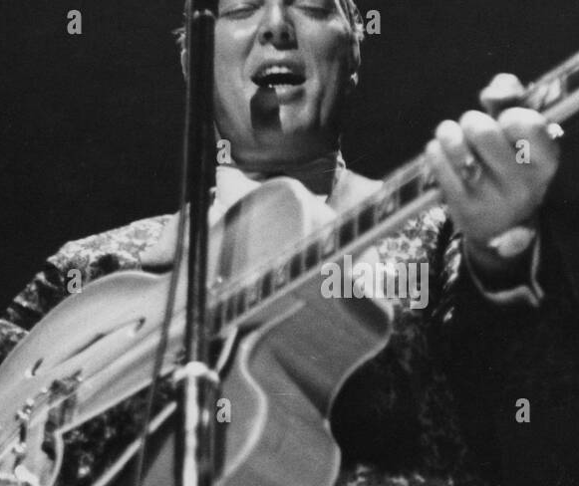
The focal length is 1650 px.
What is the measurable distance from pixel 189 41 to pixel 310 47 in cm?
27

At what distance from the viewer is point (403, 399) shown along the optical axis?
2.41 meters

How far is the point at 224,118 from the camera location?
8.33 feet

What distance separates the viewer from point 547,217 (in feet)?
8.07

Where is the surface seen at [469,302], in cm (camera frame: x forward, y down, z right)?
(241, 9, 26)

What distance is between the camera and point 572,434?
245 cm

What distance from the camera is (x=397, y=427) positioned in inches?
94.6

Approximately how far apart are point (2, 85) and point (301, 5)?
492 mm

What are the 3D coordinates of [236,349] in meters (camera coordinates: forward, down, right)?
(2.36, 0.15, -0.08)

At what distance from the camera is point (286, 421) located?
2.36m

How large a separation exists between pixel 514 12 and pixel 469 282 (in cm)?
45

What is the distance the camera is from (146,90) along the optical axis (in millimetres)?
2618

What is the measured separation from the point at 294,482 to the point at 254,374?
168 mm

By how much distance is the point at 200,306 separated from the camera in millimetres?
2242

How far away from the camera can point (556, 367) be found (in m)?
2.45

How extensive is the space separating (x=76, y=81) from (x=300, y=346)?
59 centimetres

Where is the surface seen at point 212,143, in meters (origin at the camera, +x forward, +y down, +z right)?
(2.37, -0.14, -0.11)

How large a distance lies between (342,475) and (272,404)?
0.49 feet
